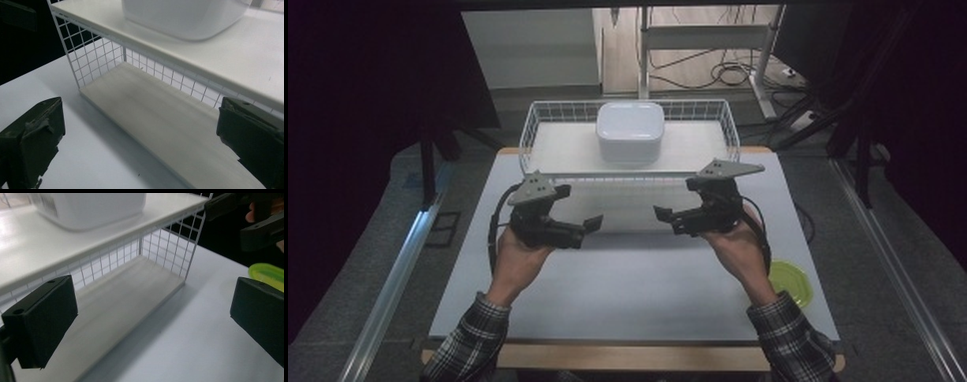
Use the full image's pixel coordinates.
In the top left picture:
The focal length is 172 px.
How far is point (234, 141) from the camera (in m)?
0.080
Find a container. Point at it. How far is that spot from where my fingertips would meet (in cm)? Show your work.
Where the fingertips would meet: pixel (139, 107), depth ~ 11.2 cm
Container: pixel (183, 16), depth ~ 15.3 cm
Forward = object depth - fingertip depth = 15.3 - 11.2 = 4.1 cm
Right of the fingertips ~ 4.3 cm
Down from the fingertips ~ -7.9 cm
Distance = sqrt(forward**2 + right**2 + down**2) = sqrt(4.1**2 + 4.3**2 + (-7.9)**2) = 9.9 cm
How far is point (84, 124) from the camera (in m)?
0.354
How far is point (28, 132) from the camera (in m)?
0.060
